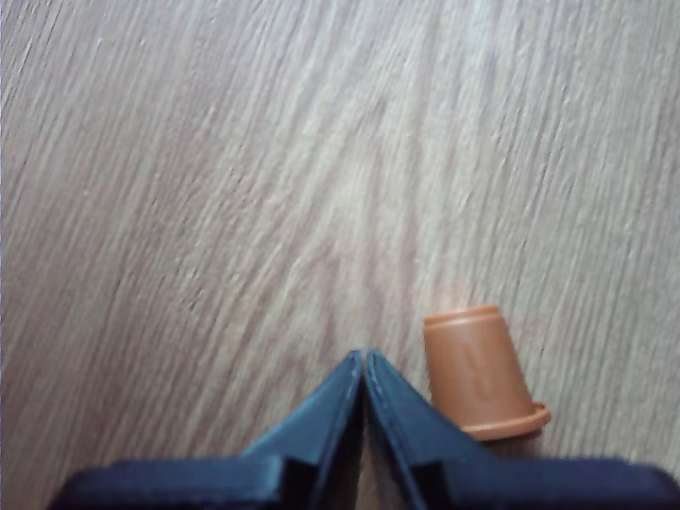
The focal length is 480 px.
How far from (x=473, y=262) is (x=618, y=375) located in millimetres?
54

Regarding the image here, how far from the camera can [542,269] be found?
137 mm

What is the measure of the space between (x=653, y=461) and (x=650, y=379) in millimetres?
25

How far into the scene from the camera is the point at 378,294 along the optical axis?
134 mm

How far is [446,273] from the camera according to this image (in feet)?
0.444

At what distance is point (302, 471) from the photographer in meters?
0.065

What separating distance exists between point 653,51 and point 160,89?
13.7 centimetres

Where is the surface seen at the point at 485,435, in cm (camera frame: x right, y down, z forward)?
(3.4, 4.2, 11.4)

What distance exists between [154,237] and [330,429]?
7.3 centimetres

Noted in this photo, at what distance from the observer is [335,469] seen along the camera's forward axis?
8.9 centimetres

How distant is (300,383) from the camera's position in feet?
0.438

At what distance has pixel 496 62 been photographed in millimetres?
134

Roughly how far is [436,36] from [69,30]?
0.318 ft

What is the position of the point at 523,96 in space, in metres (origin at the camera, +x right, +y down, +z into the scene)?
(0.051, -0.044, 0.135)

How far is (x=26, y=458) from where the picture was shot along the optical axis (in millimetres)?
130

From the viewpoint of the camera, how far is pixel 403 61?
0.132 meters

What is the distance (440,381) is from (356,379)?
0.025m

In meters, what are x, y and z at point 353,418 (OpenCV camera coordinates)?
(0.003, 0.037, 0.110)
